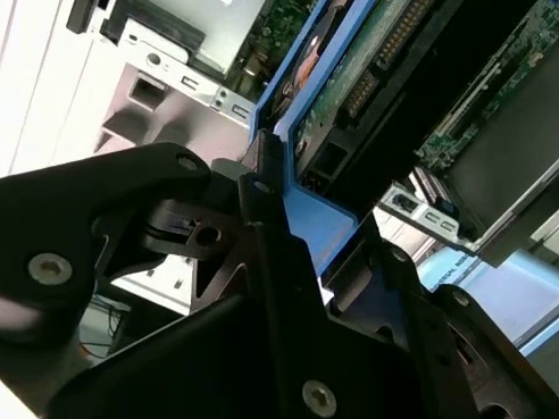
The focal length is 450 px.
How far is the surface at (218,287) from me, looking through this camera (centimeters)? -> 10.3 centimetres
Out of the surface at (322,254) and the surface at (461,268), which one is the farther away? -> the surface at (461,268)
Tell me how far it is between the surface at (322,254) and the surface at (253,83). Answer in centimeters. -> 28.7 centimetres
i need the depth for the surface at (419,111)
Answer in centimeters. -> 13.2 centimetres
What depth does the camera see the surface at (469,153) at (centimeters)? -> 46.4 centimetres
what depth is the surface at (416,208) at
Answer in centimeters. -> 33.7 centimetres
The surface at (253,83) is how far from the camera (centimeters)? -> 39.8 centimetres
